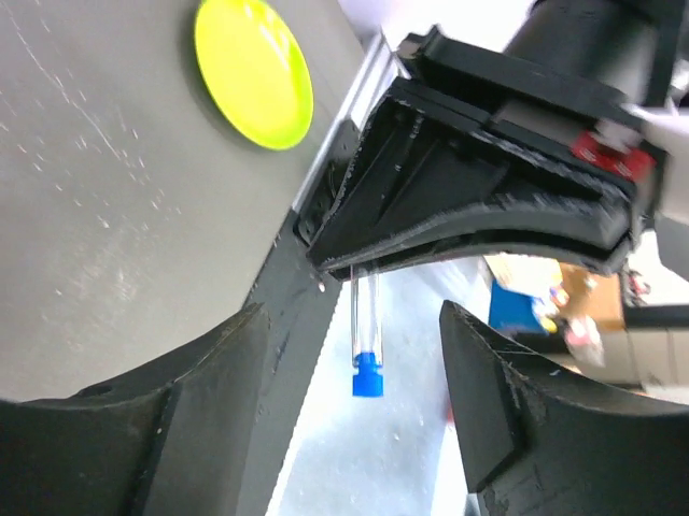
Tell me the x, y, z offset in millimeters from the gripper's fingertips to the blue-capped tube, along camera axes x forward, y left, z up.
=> [25, -6, -7]
